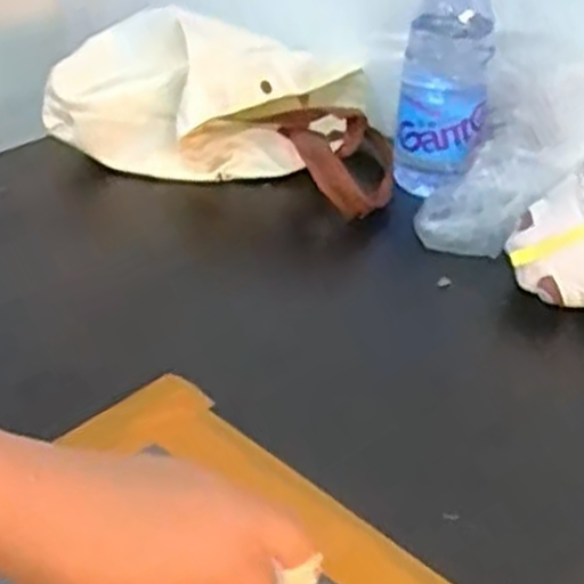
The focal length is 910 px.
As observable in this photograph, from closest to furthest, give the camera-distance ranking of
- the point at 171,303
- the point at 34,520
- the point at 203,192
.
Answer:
the point at 34,520 < the point at 171,303 < the point at 203,192

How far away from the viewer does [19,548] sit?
31.5cm

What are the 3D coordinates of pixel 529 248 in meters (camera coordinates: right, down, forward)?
(0.164, -0.030, 0.634)

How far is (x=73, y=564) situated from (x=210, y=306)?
1.333ft

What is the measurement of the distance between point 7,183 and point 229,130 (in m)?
0.191

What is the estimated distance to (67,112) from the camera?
0.785 metres

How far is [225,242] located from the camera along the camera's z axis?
76.1 centimetres

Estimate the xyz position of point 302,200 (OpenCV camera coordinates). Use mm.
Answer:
(9, -77, 783)

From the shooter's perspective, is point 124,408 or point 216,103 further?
point 216,103

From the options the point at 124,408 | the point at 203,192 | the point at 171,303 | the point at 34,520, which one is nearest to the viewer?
the point at 34,520

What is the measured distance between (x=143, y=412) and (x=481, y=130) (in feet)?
1.258

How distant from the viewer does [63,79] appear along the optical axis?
0.778m

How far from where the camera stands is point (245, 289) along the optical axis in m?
0.728

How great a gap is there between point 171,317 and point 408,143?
9.69 inches

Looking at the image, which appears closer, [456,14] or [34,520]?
[34,520]

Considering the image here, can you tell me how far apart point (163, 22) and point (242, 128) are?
4.24 inches

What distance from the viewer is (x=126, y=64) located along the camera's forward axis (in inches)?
30.58

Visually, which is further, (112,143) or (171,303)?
(112,143)

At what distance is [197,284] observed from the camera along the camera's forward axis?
73.3 cm

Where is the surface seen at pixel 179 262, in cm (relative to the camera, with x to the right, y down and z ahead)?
(-9.1, -2.3, 74.6)

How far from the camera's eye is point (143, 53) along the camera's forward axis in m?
0.774

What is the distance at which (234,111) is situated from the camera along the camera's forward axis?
0.786m

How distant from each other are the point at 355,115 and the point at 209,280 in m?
0.178
